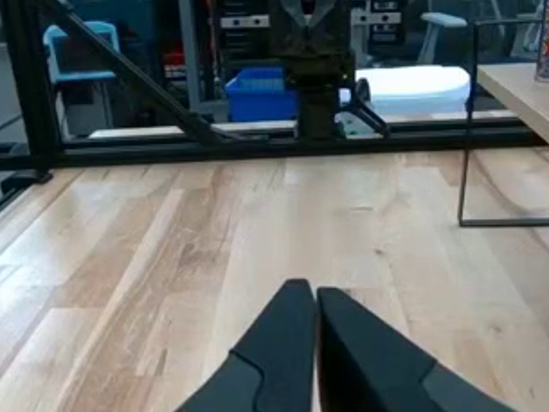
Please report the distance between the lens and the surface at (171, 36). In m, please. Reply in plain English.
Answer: In this image, the depth of the surface at (171, 36) is roughly 2.903 m.
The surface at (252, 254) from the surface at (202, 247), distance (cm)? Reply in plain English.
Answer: From the surface at (252, 254) to the surface at (202, 247) it is 5.1 cm.
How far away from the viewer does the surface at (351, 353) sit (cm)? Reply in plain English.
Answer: The surface at (351, 353) appears at a camera distance of 7.8 cm.
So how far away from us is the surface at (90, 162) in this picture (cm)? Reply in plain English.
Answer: The range from the camera to the surface at (90, 162) is 77.1 cm.
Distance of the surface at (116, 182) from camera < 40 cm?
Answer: No.
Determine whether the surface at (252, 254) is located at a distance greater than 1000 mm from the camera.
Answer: No.
